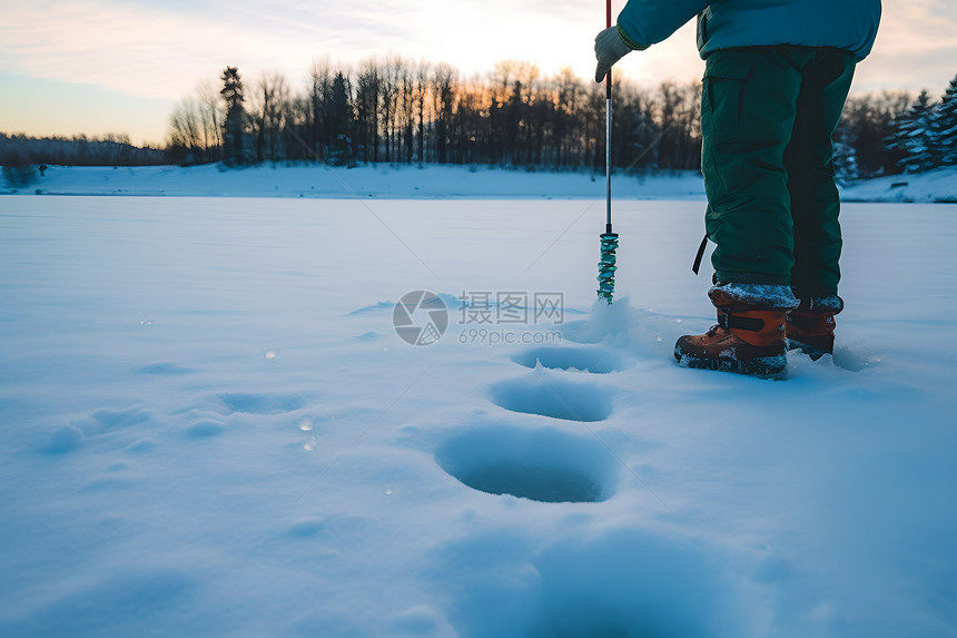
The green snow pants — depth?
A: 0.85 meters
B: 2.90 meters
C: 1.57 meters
C
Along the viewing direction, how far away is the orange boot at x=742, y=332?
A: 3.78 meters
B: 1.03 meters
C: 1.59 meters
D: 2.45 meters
C
